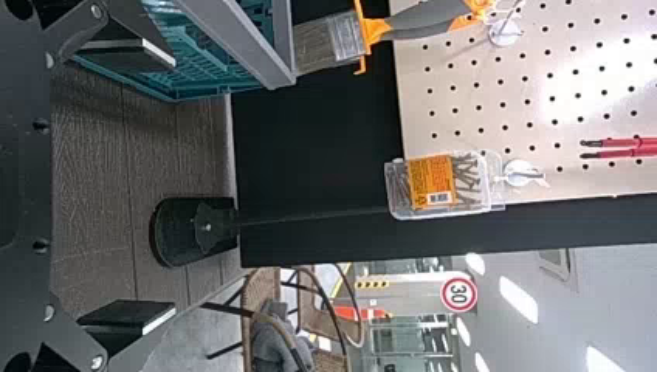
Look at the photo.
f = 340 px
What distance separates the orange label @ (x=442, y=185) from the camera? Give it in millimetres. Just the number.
344
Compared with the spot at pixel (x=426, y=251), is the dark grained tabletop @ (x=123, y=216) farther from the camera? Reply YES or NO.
NO
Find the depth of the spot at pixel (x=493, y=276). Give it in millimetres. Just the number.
4410
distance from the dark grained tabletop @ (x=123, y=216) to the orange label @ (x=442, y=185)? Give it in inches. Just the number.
13.0
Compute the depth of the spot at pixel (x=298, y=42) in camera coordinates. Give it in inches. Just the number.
14.8
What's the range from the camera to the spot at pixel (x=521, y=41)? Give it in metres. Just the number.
0.429
